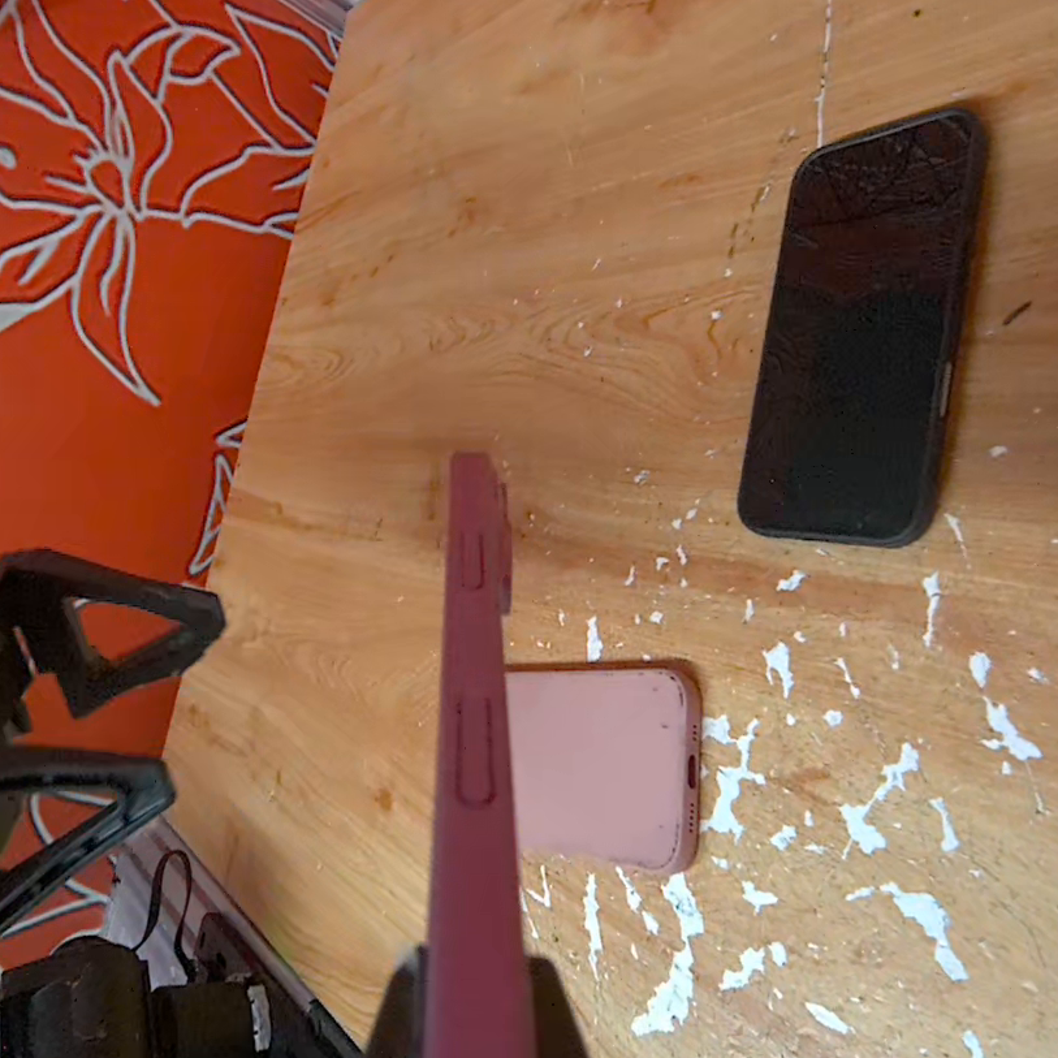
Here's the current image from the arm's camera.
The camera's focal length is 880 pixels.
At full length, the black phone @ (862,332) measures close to 15cm.
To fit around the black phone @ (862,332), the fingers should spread 7cm.
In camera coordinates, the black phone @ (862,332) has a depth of 32cm.
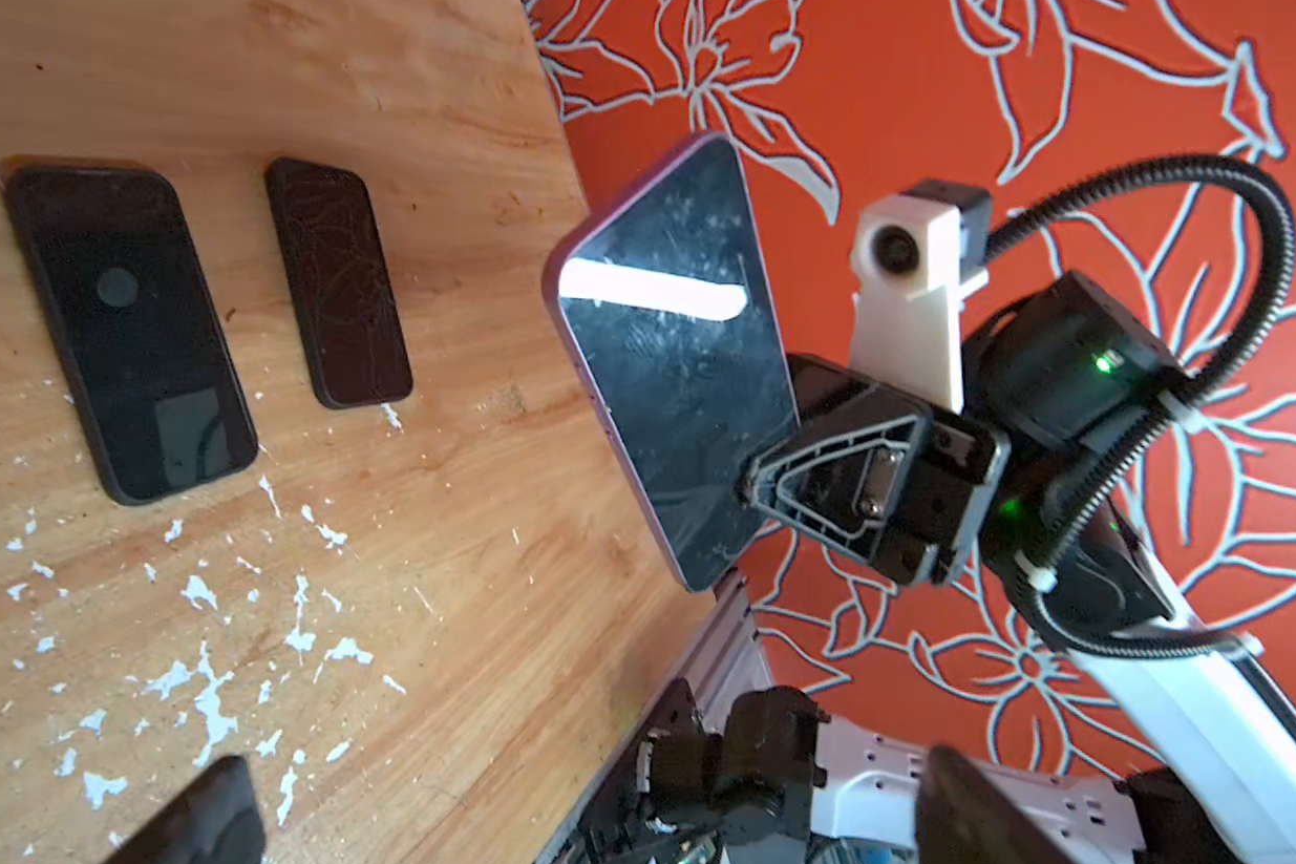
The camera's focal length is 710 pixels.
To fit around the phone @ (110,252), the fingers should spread 7cm.
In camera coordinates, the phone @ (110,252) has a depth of 33cm.
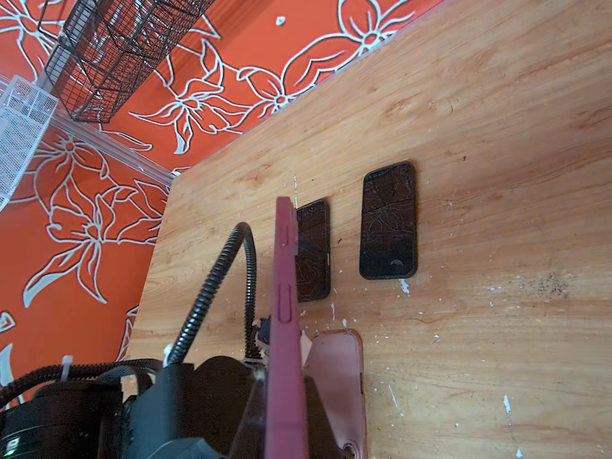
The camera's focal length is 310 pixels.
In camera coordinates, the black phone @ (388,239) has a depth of 40cm.
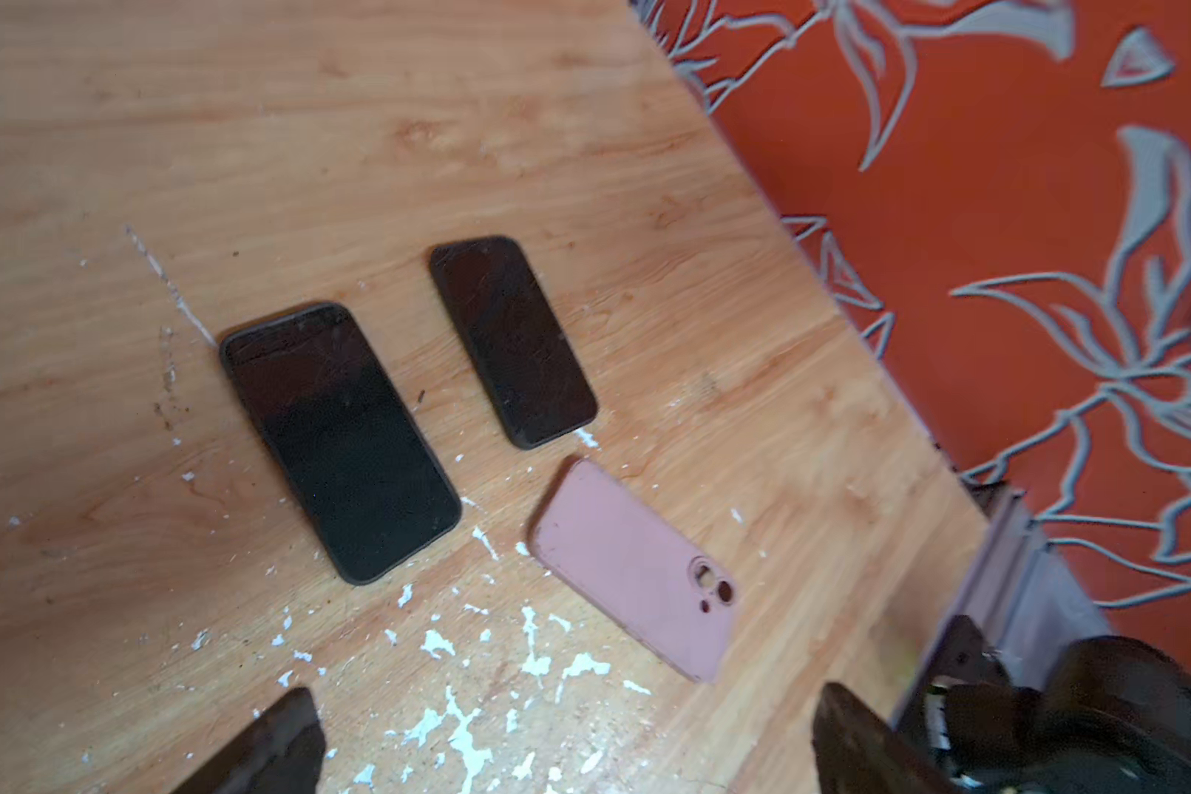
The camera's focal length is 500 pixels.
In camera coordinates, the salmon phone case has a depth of 32cm.
